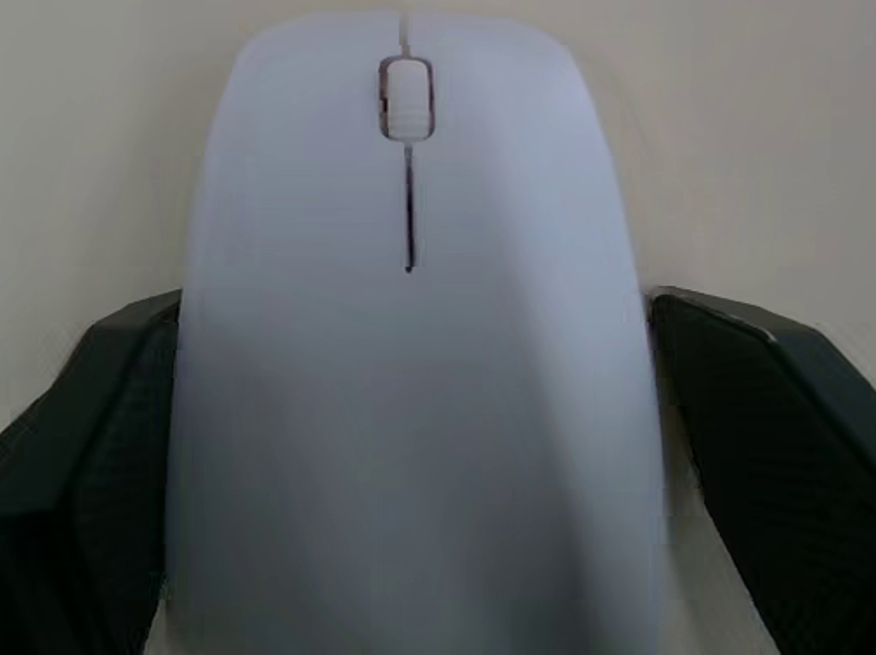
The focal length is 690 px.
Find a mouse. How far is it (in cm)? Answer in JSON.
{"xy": [415, 456], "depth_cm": 7.2}
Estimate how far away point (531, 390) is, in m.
0.074
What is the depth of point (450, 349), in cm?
7.6
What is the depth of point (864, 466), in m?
0.059
